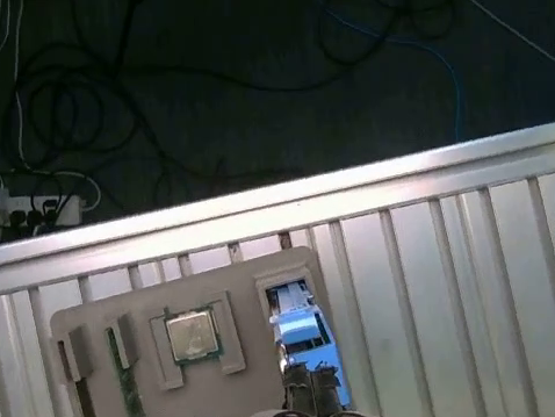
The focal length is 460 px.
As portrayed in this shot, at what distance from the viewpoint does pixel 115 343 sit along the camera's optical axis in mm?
320

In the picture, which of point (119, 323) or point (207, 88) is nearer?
point (119, 323)

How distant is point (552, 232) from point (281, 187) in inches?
8.42

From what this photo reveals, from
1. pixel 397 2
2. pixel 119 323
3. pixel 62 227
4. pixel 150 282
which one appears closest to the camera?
pixel 119 323

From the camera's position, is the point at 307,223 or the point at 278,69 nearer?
the point at 307,223

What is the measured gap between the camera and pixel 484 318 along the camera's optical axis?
0.357m

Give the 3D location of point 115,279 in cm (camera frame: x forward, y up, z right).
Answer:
(35.0, -5.4, -12.4)

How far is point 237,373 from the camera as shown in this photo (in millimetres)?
343

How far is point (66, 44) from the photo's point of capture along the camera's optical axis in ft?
3.862

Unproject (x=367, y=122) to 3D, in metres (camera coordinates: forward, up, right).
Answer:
(1.193, 0.222, 0.232)

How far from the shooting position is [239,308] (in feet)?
1.130

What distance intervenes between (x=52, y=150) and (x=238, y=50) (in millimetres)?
548

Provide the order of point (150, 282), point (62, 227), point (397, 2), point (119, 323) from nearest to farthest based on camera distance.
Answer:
1. point (119, 323)
2. point (150, 282)
3. point (62, 227)
4. point (397, 2)

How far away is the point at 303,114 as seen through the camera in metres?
1.187

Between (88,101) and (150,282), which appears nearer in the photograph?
(150,282)

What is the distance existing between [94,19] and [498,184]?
3.757 ft

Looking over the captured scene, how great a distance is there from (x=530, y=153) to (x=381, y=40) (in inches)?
36.46

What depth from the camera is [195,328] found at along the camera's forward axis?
33.1 cm

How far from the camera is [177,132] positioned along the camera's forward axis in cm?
117.9

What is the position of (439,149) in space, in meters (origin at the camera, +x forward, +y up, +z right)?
(0.359, 0.046, 0.126)

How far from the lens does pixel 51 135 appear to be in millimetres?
1177

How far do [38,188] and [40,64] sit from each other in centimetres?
32.5

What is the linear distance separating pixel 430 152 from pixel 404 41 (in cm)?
95.0
